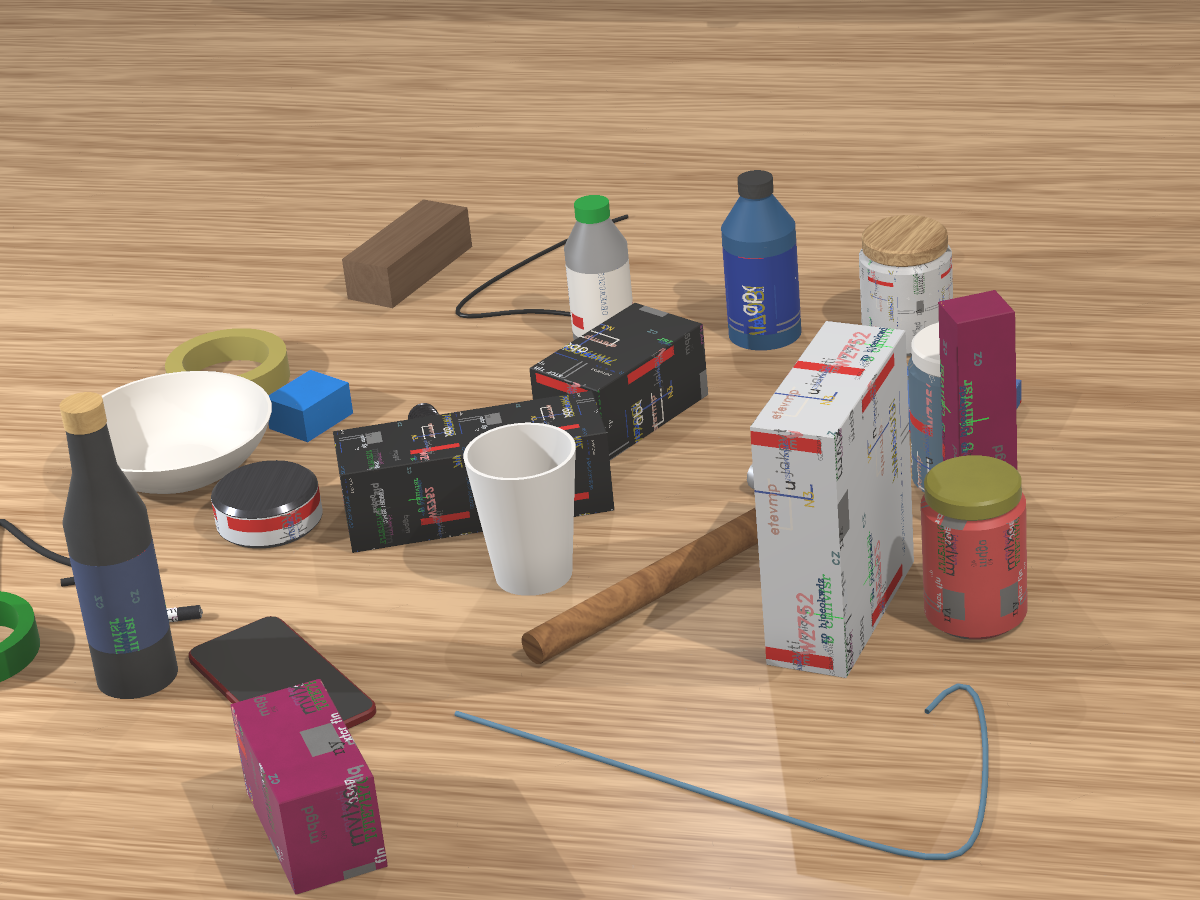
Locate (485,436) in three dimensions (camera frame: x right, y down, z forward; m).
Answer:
(-0.086, -0.010, 2.106)

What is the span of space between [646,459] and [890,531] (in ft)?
0.971

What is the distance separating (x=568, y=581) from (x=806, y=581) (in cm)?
23.9

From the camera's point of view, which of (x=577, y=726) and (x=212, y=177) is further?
(x=212, y=177)

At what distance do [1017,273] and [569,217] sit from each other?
44.4cm

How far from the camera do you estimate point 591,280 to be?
239.0cm

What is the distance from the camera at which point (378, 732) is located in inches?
77.73

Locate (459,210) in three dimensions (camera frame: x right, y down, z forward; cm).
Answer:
(-13.1, -22.3, 261.3)

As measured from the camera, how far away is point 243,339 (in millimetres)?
2468

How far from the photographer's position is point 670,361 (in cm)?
229.7

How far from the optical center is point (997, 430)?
2081 mm

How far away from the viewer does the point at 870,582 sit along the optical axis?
2005mm

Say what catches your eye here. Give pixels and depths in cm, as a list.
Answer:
- can (266, 504): 219.1 cm
- jar (974, 547): 196.3 cm

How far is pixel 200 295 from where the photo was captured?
2598mm

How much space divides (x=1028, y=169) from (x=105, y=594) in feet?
3.575

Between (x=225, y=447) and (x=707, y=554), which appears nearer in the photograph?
(x=707, y=554)

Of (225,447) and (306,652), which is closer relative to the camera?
(306,652)

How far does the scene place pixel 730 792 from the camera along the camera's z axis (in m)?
1.880
